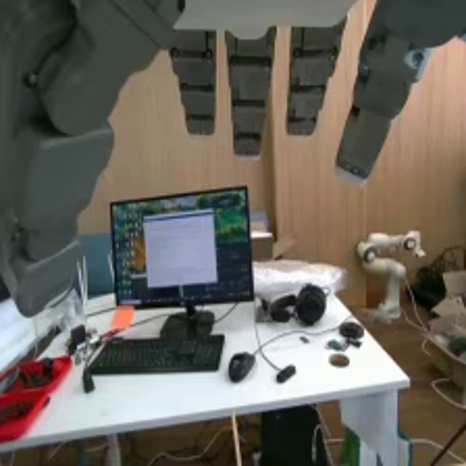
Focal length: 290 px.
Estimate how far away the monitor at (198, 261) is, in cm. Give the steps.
Actual span ≈ 52.9 cm
Opposite edges: (115, 266), (250, 259)
Span in the image = √((250 − 115)² + (266 − 259)²) = 135 px
Distance from the camera = focal length × actual span ÷ span in the image = 290 × 52.9 ÷ 135 = 113.6 cm
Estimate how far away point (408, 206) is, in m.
2.762
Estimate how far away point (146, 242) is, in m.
1.101
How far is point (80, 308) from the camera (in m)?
1.197
